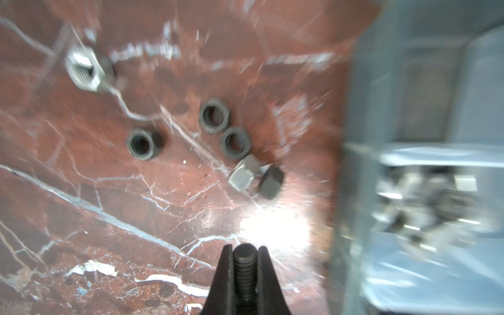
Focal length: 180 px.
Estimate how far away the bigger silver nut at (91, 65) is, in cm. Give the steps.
True size ≈ 2.6 cm
Opposite edges: (79, 88), (98, 53)
Size in pixels = √((98 − 79)² + (88 − 53)²) = 40 px
Depth = focal length × true size / size in pixels = 180 × 2.6 / 40 = 11.7 cm
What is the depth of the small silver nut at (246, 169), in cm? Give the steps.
True size ≈ 2.4 cm
Opposite edges: (234, 188), (255, 157)
Size in pixels = √((255 − 234)² + (188 − 157)²) = 37 px
Depth = focal length × true size / size in pixels = 180 × 2.4 / 37 = 11.7 cm
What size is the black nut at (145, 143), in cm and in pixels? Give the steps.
True size ≈ 2.1 cm
Opposite edges: (145, 129), (145, 160)
Size in pixels = 160 − 129 = 31 px
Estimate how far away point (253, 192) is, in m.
0.142
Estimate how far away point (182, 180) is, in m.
0.144
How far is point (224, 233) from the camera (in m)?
0.151
